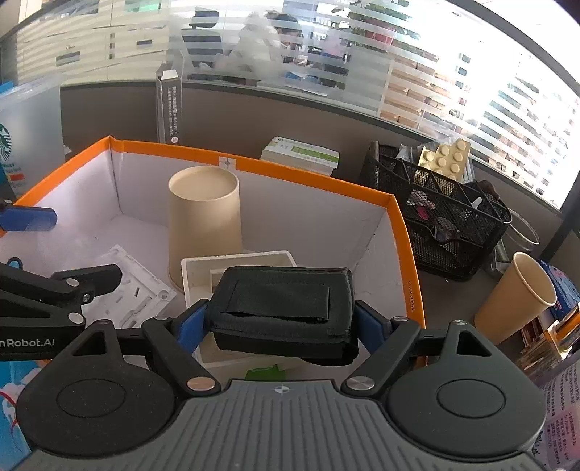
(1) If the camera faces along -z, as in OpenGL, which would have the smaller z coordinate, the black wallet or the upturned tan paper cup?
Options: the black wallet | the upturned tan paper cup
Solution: the upturned tan paper cup
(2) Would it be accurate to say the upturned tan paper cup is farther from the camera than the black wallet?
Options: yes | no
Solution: yes
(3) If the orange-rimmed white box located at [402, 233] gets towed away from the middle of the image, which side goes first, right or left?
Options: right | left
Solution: right
